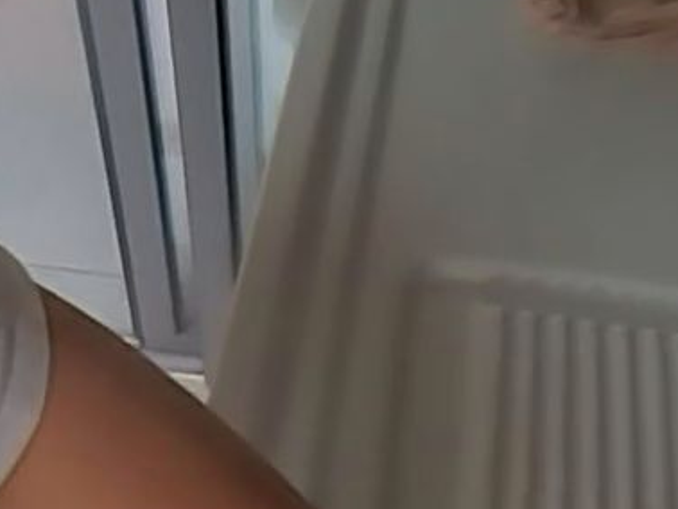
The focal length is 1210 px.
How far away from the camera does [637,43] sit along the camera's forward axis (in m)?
0.700

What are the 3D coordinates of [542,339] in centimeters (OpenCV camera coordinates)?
(9.9, 4.1, 58.3)

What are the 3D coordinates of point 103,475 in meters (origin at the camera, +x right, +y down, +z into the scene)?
(-0.059, 0.056, 0.311)

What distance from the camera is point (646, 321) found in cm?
58.1

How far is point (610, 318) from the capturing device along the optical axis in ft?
1.890

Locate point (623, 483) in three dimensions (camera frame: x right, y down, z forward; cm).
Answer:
(14.3, 11.5, 60.7)

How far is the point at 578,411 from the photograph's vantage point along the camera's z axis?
1.963 feet

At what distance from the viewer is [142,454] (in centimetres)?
31.8

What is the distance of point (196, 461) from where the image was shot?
321mm

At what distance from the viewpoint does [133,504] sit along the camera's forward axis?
0.309m

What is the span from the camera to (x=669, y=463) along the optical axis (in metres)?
0.600

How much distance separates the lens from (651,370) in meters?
0.584

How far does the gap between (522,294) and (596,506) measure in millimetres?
118
